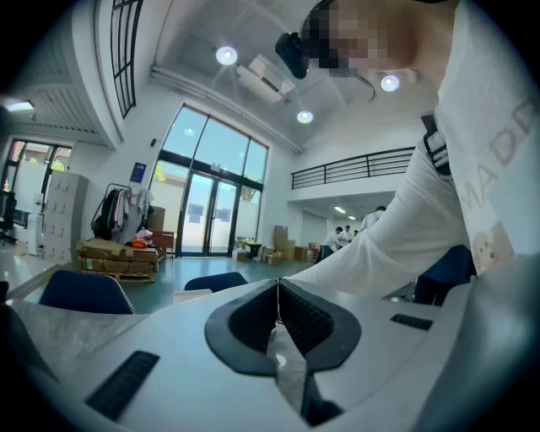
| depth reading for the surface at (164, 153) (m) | 2.75 |
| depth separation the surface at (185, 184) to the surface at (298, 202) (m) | 2.70 |
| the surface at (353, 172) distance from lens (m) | 3.89 |
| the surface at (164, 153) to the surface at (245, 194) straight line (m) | 2.92 |
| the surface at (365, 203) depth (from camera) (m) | 4.38 |
